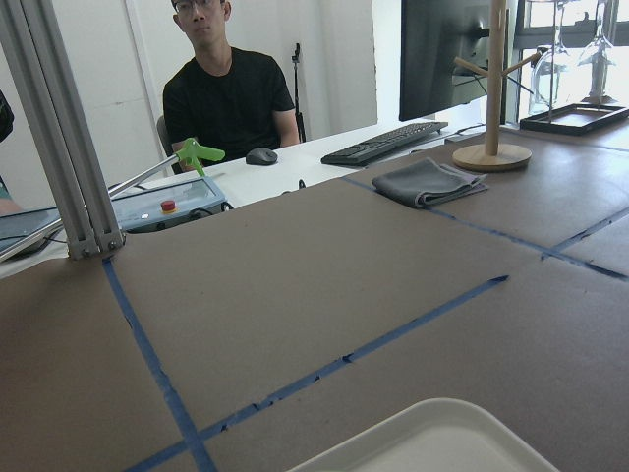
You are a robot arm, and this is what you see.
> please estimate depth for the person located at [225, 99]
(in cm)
The camera sees the person located at [225, 99] at a depth of 167.7 centimeters.
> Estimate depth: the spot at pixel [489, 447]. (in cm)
The distance between the lens and the spot at pixel [489, 447] is 27.5 centimeters.
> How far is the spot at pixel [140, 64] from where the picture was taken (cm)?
The spot at pixel [140, 64] has a depth from the camera of 244.6 centimeters.
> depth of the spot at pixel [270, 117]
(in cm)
By my estimate, the spot at pixel [270, 117] is 175.7 centimeters from the camera.
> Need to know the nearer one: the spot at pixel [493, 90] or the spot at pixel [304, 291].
Of the spot at pixel [493, 90] and the spot at pixel [304, 291], nearest the camera position is the spot at pixel [304, 291].
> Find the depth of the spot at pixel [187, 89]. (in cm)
In camera coordinates, the spot at pixel [187, 89] has a depth of 165.1 centimeters.
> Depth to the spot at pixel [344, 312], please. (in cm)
The z-distance from the camera to the spot at pixel [344, 312] is 42.4 centimeters.
